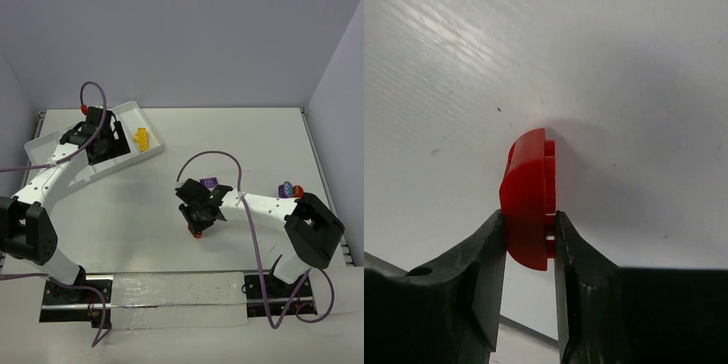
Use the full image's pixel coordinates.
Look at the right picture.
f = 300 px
[request] how much do we shift the wrist sideways to center the fingers on the red lego at column 526, row 199
Use a full sentence.
[reply] The lateral move that lines the hand up with the red lego at column 526, row 199 is 0.001m to the left.
